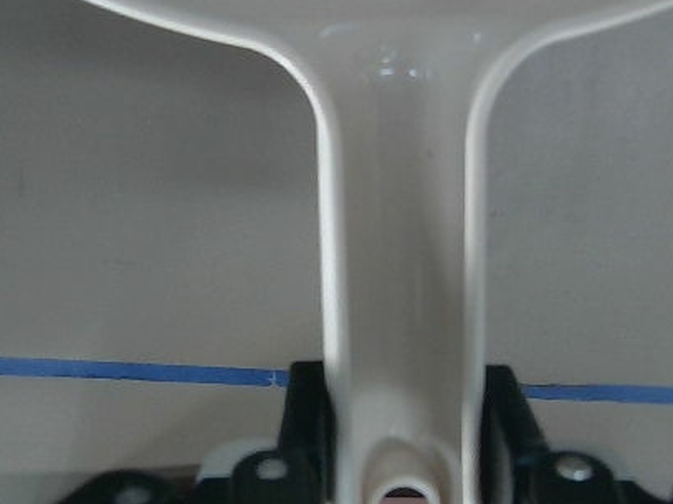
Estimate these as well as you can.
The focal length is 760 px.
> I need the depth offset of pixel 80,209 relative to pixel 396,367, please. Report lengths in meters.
0.182 meters more distance.
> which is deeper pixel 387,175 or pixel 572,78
The farther one is pixel 572,78.
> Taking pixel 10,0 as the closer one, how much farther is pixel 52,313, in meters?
0.049 meters.
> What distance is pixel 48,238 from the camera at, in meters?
0.331 meters from the camera.
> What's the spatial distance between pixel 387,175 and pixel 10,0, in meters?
~0.222 meters
